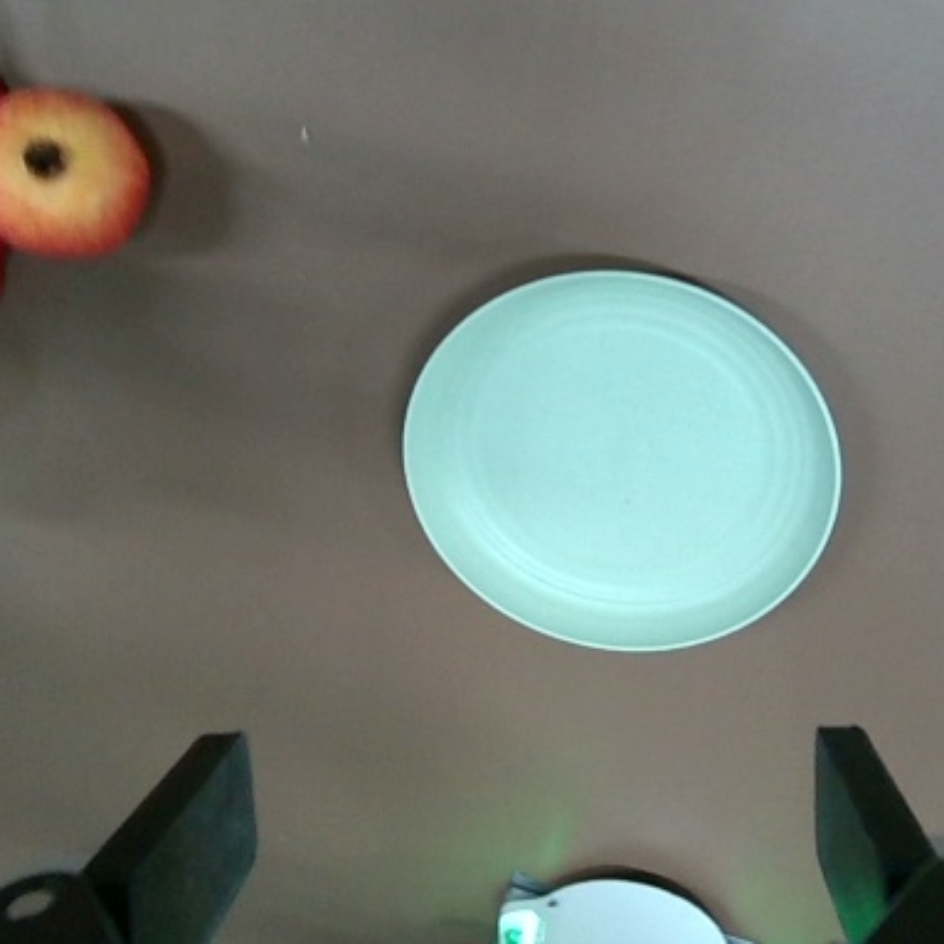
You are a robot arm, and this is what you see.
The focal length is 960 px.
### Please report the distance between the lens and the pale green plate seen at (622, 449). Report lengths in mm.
around 502 millimetres

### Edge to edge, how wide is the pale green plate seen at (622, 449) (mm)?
around 222 millimetres

